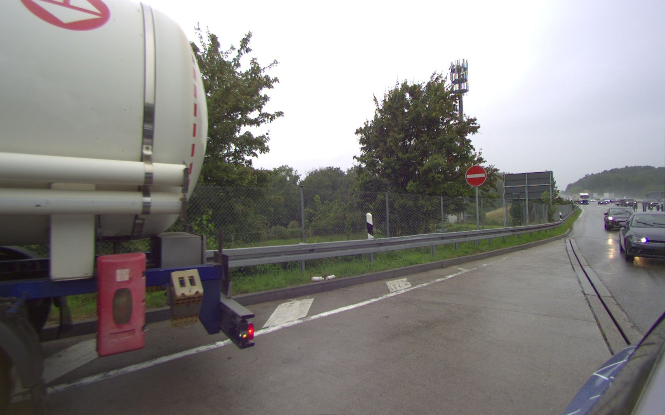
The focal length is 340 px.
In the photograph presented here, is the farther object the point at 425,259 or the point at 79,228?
the point at 425,259

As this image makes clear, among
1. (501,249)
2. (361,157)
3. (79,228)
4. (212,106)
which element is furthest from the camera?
(361,157)

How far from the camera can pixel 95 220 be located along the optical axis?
2380 mm

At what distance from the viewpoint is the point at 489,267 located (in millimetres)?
8841

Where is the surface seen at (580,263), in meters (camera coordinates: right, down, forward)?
(6.94, 1.59, 9.46)

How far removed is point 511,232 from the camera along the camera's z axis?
12836 mm

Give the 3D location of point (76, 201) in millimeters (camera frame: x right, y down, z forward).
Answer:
(-1561, -10, 2130)

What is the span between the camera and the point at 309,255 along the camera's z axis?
21.6 ft

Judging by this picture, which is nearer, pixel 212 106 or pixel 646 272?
pixel 212 106

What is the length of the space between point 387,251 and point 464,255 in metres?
2.27

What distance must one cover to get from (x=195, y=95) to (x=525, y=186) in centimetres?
3914

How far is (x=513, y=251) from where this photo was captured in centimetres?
1184

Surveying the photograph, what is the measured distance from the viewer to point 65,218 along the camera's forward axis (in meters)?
2.26

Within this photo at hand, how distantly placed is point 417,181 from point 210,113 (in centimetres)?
1548

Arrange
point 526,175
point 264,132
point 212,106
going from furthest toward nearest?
point 526,175 → point 264,132 → point 212,106

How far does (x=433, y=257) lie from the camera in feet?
30.2

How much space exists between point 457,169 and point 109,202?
69.8 feet

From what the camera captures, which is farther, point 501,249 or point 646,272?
point 501,249

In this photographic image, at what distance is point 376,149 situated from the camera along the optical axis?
1872cm

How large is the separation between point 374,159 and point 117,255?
54.6ft

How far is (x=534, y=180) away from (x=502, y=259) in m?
29.7

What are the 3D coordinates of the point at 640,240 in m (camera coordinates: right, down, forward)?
(8.94, 1.01, 9.83)

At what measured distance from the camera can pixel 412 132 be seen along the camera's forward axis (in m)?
18.7
